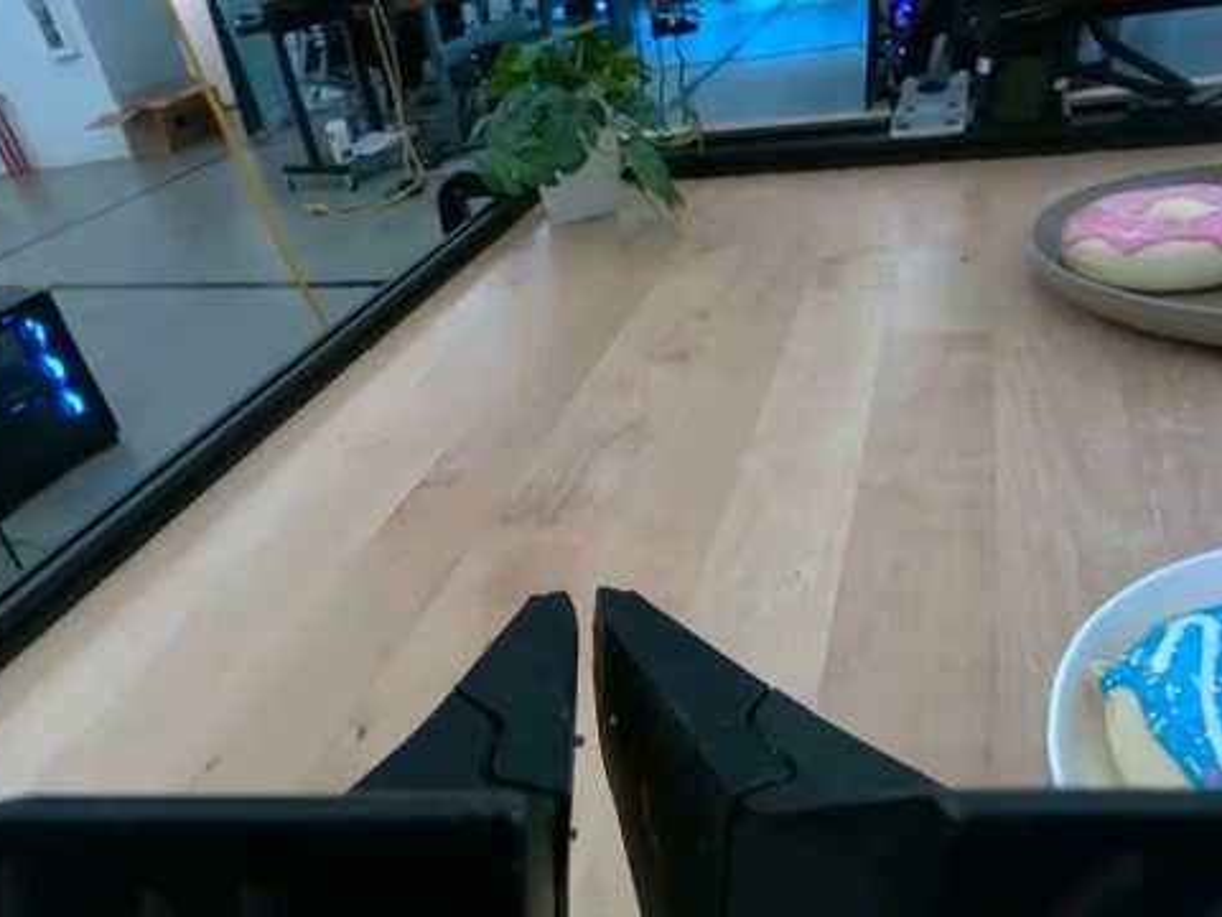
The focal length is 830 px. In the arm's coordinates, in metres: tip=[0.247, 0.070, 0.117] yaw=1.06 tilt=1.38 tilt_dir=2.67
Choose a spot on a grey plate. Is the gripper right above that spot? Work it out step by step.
Grey plate: pixel (1213, 317)
Going straight down, the gripper lands: below the picture
Offset right in the picture ≈ 0.272 m
Offset up in the picture ≈ 0.238 m
Picture right, in the arm's axes = (cos(yaw), sin(yaw)) = (cos(1.06), sin(1.06)) = (0.489, 0.872)
Picture up, in the arm's axes = (-sin(yaw), cos(yaw)) = (-0.872, 0.489)
Move = offset right × picture right + offset up × picture up = 0.272 × (0.489, 0.872) + 0.238 × (-0.872, 0.489) = (-0.075, 0.354) m
Target = tip + move = (0.247, 0.070) + (-0.075, 0.354) = (0.172, 0.424) m
Length of the move = √((-0.075)² + 0.354²) = 0.362 m
Lined up (within 0.02 m)? 0.362 ≥ 0.02, so no
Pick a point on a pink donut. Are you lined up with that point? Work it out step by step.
Pink donut: pixel (1162, 240)
Going straight down, the gripper lands: below the picture
Offset right in the picture ≈ 0.289 m
Offset up in the picture ≈ 0.299 m
Picture right, in the arm's axes = (cos(yaw), sin(yaw)) = (cos(1.06), sin(1.06)) = (0.489, 0.872)
Picture up, in the arm's axes = (-sin(yaw), cos(yaw)) = (-0.872, 0.489)
Move = offset right × picture right + offset up × picture up = 0.289 × (0.489, 0.872) + 0.299 × (-0.872, 0.489) = (-0.119, 0.398) m
Target = tip + move = (0.247, 0.070) + (-0.119, 0.398) = (0.128, 0.468) m
Length of the move = √((-0.119)² + 0.398²) = 0.415 m
Lined up (within 0.02 m)? 0.415 ≥ 0.02, so no
